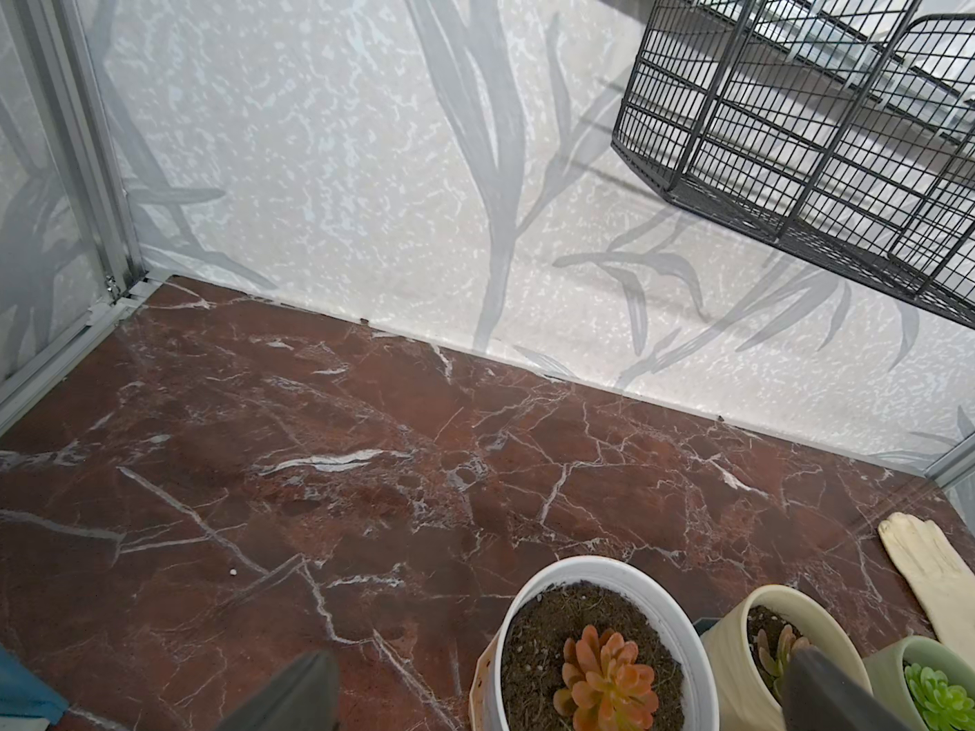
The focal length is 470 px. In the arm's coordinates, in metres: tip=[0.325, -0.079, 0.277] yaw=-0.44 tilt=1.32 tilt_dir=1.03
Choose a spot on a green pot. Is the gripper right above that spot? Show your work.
Green pot: pixel (919, 651)
Where the gripper would land: below the picture
Gap right in the picture ≈ 0.386 m
Gap up in the picture ≈ 0.121 m
Picture right, in the arm's axes = (cos(yaw), sin(yaw)) = (cos(-0.44), sin(-0.44)) = (0.905, -0.426)
Picture up, in the arm's axes = (-sin(yaw), cos(yaw)) = (0.426, 0.905)
Move = gap right × picture right + gap up × picture up = 0.386 × (0.905, -0.426) + 0.121 × (0.426, 0.905) = (0.401, -0.055) m
New position = tip + move = (0.325, -0.079) + (0.401, -0.055) = (0.726, -0.134) m
Distance to move = √(0.401² + (-0.055)²) = 0.405 m
Lined up (within 0.02 m)? 0.405 ≥ 0.02, so no
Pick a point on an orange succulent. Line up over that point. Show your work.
Orange succulent: pixel (610, 703)
Where the gripper would land: below the picture
Gap right in the picture ≈ 0.088 m
Gap up in the picture ≈ 0.049 m
Picture right, in the arm's axes = (cos(yaw), sin(yaw)) = (cos(-0.44), sin(-0.44)) = (0.905, -0.426)
Picture up, in the arm's axes = (-sin(yaw), cos(yaw)) = (0.426, 0.905)
Move = gap right × picture right + gap up × picture up = 0.088 × (0.905, -0.426) + 0.049 × (0.426, 0.905) = (0.101, 0.007) m
New position = tip + move = (0.325, -0.079) + (0.101, 0.007) = (0.426, -0.072) m
Distance to move = √(0.101² + 0.007²) = 0.101 m
Already lined up (within 0.02 m)? 0.101 ≥ 0.02, so no
